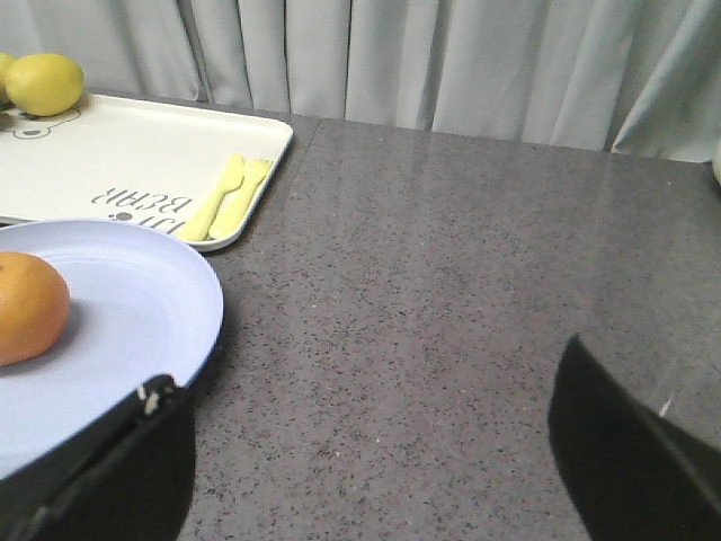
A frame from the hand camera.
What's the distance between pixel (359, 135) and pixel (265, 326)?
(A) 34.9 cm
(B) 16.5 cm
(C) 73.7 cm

A

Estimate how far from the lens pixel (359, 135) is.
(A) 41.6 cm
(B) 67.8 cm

B

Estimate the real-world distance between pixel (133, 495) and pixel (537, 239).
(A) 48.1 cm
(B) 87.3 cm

A

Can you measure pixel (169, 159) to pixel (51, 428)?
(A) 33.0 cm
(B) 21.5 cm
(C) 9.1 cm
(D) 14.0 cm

A

